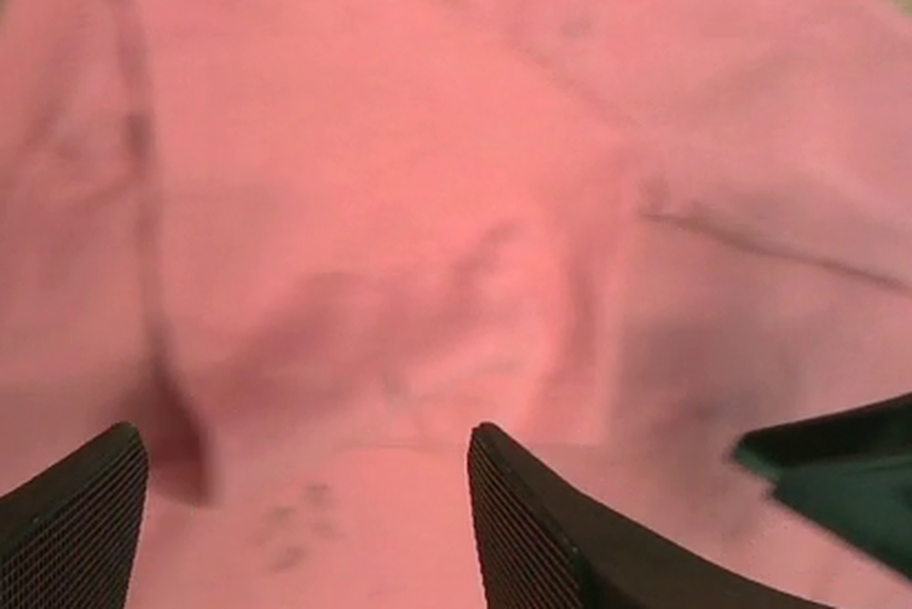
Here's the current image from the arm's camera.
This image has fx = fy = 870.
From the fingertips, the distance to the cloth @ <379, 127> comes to 13 cm.
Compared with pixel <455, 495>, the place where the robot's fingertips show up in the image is higher.
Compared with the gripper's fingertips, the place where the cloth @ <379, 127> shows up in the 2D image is higher.
